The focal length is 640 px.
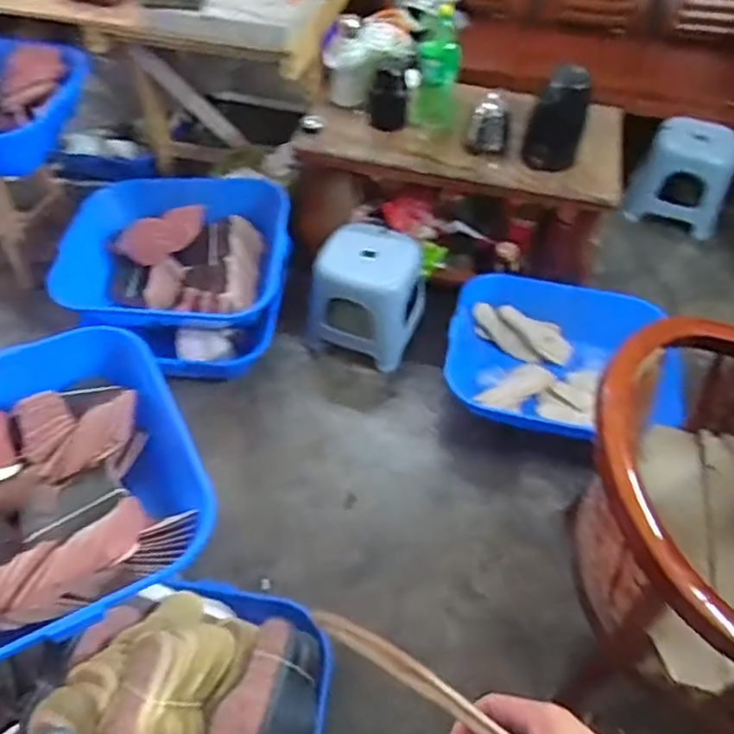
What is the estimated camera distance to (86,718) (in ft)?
3.214

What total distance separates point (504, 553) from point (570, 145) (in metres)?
1.115

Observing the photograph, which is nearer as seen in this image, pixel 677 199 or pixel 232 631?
pixel 232 631

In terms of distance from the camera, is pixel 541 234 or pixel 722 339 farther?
pixel 541 234

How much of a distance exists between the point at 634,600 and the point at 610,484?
0.922 feet

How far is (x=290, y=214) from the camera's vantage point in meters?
1.958

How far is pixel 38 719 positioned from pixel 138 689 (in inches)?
5.72

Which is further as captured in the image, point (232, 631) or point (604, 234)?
point (604, 234)

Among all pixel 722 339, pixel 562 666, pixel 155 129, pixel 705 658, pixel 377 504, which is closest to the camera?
pixel 705 658

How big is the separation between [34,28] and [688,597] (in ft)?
8.184

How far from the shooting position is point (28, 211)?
6.871 ft

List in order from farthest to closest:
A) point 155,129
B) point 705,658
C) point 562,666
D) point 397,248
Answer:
1. point 155,129
2. point 397,248
3. point 562,666
4. point 705,658

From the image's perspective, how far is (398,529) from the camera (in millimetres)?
1637

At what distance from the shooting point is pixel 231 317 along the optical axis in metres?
1.745

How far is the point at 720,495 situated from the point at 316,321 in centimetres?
113.8

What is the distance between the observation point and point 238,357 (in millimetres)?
1866

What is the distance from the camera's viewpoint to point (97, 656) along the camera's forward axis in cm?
103.4

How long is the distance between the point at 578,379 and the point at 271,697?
1.276m

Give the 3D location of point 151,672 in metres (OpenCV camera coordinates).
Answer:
(-0.343, 0.486, 1.013)

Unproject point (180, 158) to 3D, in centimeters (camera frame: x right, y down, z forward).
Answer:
(-72.0, -80.3, 245.2)

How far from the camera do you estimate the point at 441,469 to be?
174.9 centimetres

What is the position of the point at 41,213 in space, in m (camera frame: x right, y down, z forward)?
(-1.105, -0.521, 2.163)

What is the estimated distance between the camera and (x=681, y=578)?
0.827 metres
